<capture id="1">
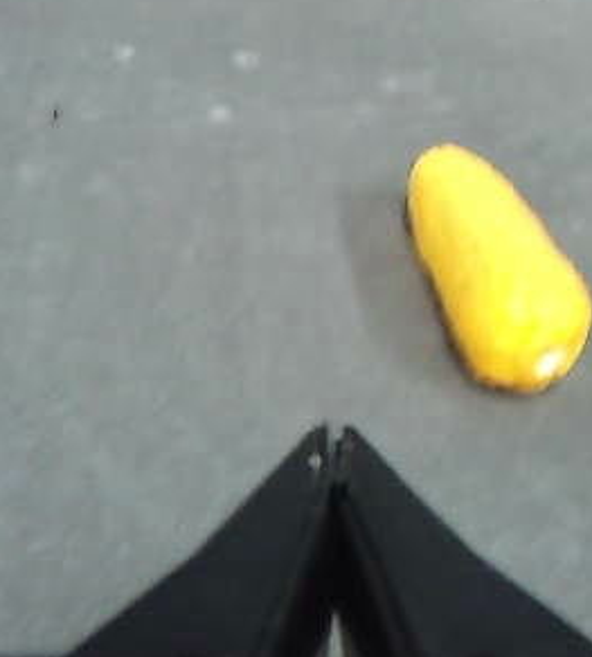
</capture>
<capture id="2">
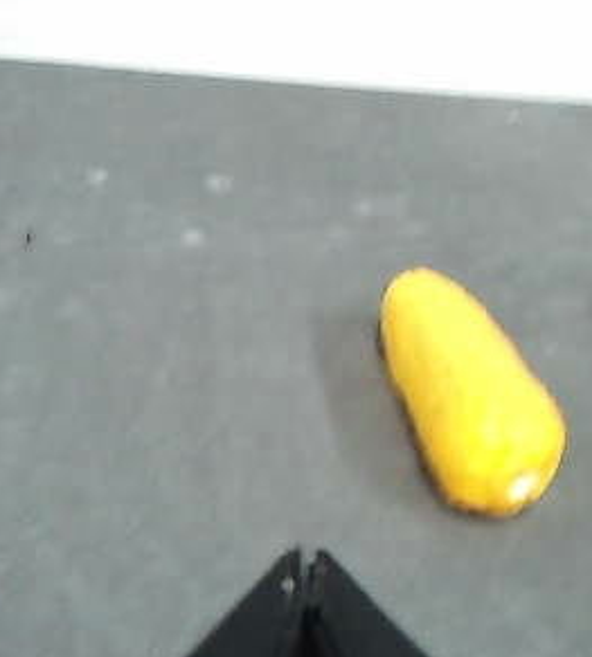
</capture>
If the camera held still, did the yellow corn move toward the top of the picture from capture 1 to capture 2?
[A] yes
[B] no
[B] no
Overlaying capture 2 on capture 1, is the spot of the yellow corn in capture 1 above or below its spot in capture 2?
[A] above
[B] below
[A] above
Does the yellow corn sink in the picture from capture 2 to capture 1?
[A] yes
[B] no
[B] no
